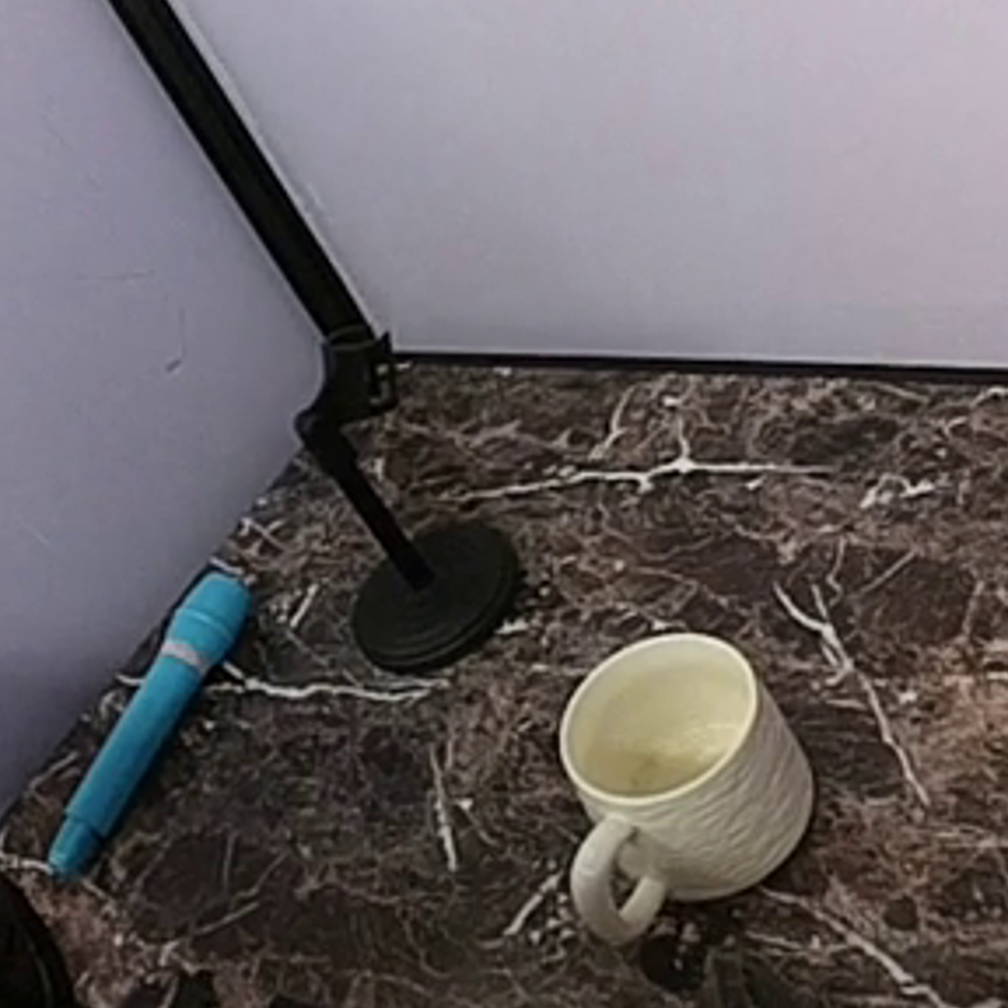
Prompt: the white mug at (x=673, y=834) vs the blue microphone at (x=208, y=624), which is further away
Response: the blue microphone

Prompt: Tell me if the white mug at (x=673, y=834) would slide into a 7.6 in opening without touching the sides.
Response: Yes.

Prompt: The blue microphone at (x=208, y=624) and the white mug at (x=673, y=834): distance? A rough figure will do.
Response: ~41 cm

